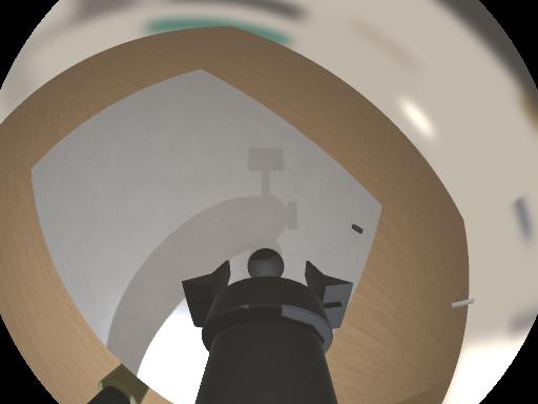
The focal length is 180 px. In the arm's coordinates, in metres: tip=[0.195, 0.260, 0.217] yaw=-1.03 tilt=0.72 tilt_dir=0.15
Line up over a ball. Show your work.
Ball: at (265, 263)
Spot straight below the gripper: (237, 278)
Gap right in the image ~ 0.034 m
Gap up in the image ~ 0.023 m
Image right, in the arm's axes = (cos(yaw), sin(yaw)) = (cos(-1.03), sin(-1.03)) = (0.515, -0.857)
Image up, in the arm's axes = (-sin(yaw), cos(yaw)) = (0.857, 0.515)
Move = gap right * image right + gap up * image up = 0.034 * (0.515, -0.857) + 0.023 * (0.857, 0.515) = (0.037, -0.017) m
Goal = tip + move = (0.195, 0.260) + (0.037, -0.017) = (0.232, 0.243) m
Distance to move = sqrt(0.037**2 + (-0.017)**2) = 0.041 m
Lined up before the move (within 0.02 m)? 0.041 >= 0.02, so no
